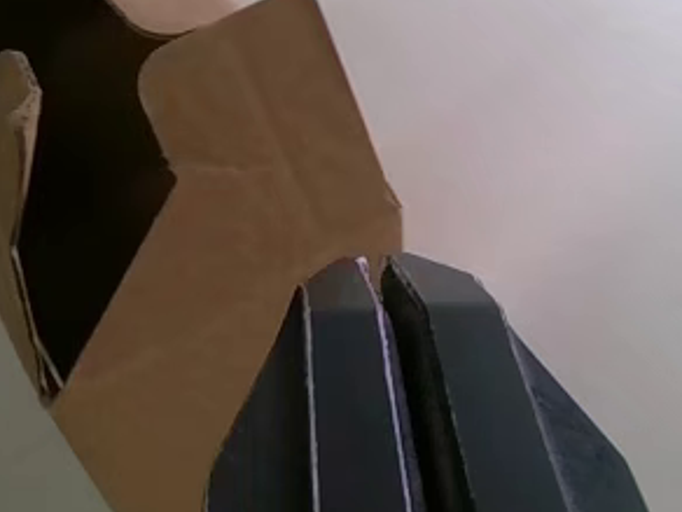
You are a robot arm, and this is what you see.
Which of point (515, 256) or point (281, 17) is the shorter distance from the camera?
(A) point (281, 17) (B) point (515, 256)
A
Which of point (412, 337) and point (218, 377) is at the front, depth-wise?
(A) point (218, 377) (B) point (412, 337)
B
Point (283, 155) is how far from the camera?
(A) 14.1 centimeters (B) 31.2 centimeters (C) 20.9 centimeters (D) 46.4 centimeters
A
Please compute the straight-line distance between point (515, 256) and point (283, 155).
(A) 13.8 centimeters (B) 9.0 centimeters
B
